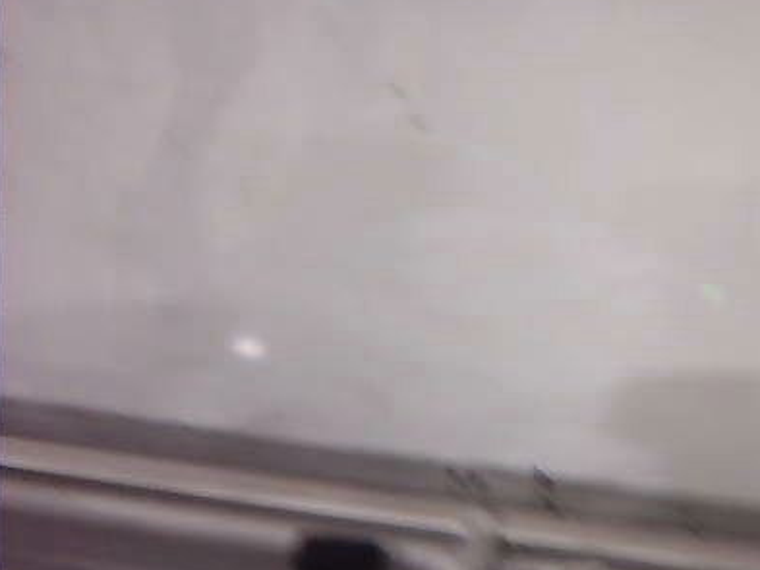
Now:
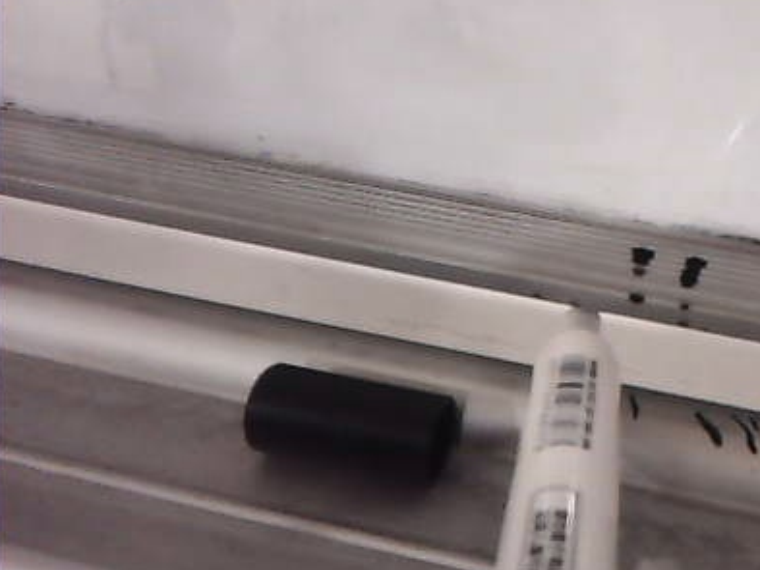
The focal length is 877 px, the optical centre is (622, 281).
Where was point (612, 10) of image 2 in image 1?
[437, 387]
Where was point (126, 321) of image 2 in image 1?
[234, 516]
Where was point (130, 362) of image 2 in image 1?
[238, 535]
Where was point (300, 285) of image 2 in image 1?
[313, 495]
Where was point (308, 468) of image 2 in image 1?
out of view
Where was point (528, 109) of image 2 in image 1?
[409, 421]
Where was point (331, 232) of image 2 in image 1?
[327, 472]
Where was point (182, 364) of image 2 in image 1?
[261, 534]
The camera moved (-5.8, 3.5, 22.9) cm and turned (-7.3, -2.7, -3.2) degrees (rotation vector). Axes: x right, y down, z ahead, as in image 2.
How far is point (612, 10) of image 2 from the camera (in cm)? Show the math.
Same point in image 1: (437, 387)
Lens distortion: small
Corrected for the turn = (437, 387) rotated by (7.3, 2.7, 3.2) degrees = (478, 265)
Shift in y = 265 - 10 = 255 px
Pixels from centre = 265 - 281 = -16 px
Depth = (focal length × move down - pixels from centre × move ahead) / shift = (877 × 3.5 - (-16) × 22.9) / 255 = (3069.5 - (-366.4)) / 255 = 3435.9 / 255 = 13.5 cm
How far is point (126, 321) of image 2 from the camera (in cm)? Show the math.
Same point in image 1: (234, 516)
Lens distortion: small
Corrected for the turn = (234, 516) rotated by (7.3, 2.7, 3.2) degrees = (282, 377)
Shift in x = 282 - 126 = 156 px
Pixels from centre = 282 - 622 = -340 px
Depth = (focal length × move right - pixels from centre × move ahead) / shift = (877 × (-5.8) - (-340) × 22.9) / 156 = (-5086.6 - (-7786)) / 156 = 2699.4 / 156 = 17.3 cm
